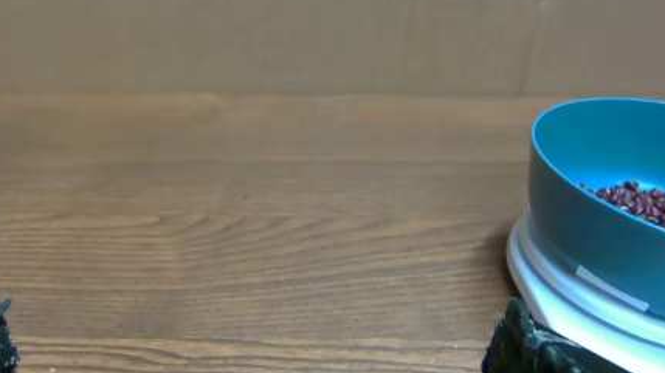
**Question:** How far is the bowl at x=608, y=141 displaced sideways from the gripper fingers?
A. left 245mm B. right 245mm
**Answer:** B. right 245mm

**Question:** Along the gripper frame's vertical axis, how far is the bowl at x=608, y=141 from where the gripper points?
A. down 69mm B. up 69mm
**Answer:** A. down 69mm

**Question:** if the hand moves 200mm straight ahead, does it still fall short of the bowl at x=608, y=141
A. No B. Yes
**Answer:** B. Yes

